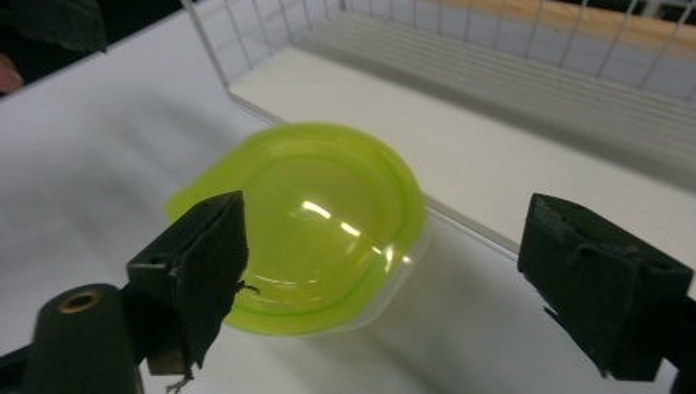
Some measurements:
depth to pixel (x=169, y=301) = 2.5 in
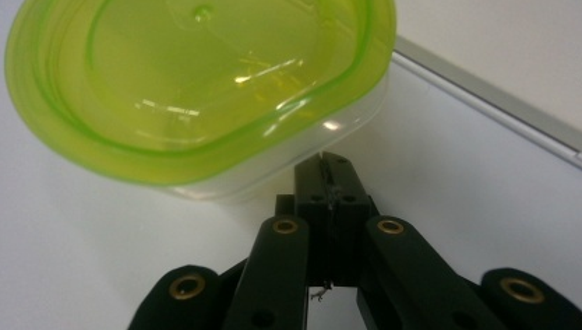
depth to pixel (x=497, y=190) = 4.7 in
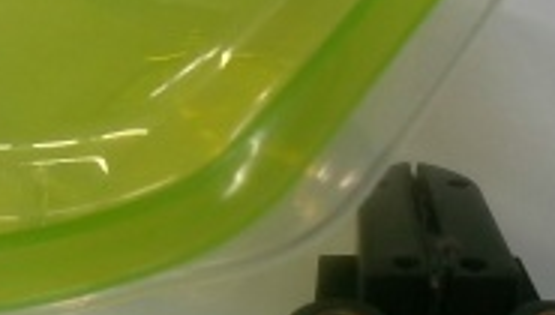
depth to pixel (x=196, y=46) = 6.0 in
